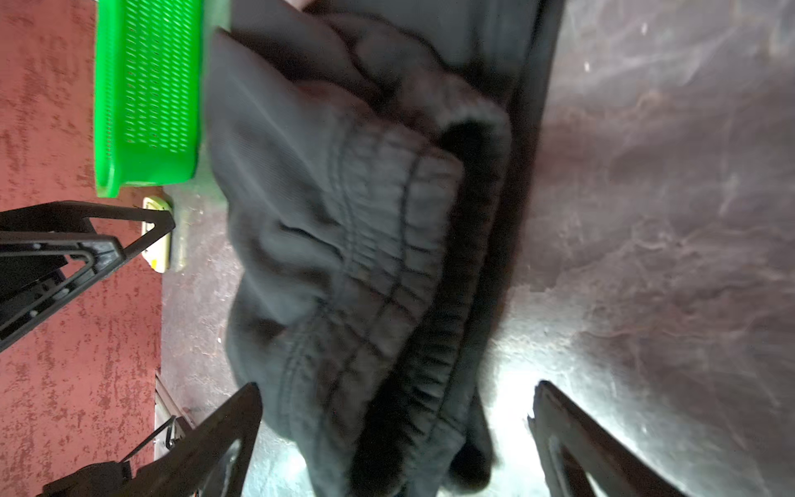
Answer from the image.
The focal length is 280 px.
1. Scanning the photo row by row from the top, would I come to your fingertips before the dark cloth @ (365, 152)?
No.
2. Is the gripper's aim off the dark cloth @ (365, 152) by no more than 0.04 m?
No.
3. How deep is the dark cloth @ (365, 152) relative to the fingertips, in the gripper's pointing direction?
About 38 mm.
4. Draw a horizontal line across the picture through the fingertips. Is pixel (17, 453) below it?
Yes.
